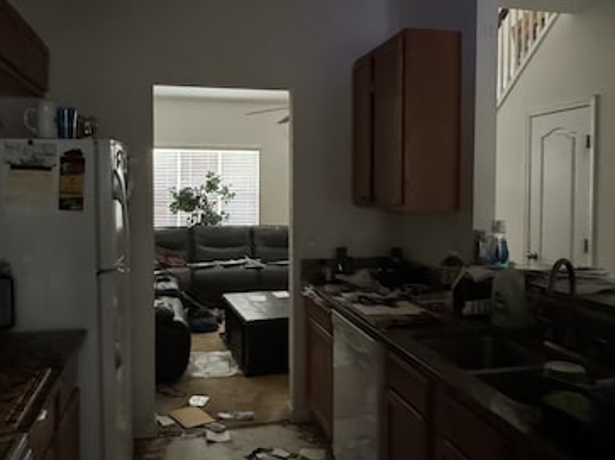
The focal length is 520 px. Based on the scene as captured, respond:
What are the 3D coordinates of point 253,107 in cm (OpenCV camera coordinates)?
(-80, -181, 746)

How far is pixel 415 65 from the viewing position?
2601mm

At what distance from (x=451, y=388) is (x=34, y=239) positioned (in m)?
1.69

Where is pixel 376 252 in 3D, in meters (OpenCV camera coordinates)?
(0.45, 0.14, 3.41)

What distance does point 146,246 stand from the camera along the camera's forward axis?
305 cm

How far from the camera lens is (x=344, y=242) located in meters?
3.37

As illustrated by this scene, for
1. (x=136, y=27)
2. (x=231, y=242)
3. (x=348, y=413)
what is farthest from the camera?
(x=231, y=242)

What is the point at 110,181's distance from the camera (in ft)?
7.01

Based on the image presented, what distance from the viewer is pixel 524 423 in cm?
131

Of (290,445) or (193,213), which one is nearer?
(290,445)

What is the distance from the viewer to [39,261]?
6.92ft

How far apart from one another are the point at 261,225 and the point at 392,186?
4694 millimetres

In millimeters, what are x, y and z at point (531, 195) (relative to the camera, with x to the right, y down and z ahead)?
(1834, -294, 4293)

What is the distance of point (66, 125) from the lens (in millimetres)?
2276

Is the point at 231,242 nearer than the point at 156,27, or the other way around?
the point at 156,27

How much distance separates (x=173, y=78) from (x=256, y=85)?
0.50 metres

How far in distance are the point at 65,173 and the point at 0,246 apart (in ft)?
1.31

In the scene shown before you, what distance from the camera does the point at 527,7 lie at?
3655 millimetres

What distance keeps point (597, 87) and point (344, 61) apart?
5.99ft

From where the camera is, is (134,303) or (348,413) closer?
(348,413)

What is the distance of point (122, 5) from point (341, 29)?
1332mm

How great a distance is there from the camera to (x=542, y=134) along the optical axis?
4141mm

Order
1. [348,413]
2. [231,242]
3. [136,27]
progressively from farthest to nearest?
[231,242] → [136,27] → [348,413]
